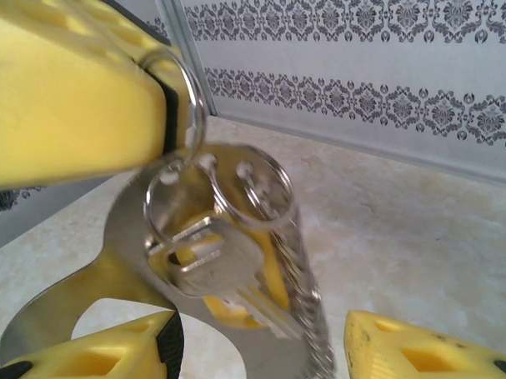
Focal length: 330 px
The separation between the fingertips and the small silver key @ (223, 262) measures 3.0 centimeters.
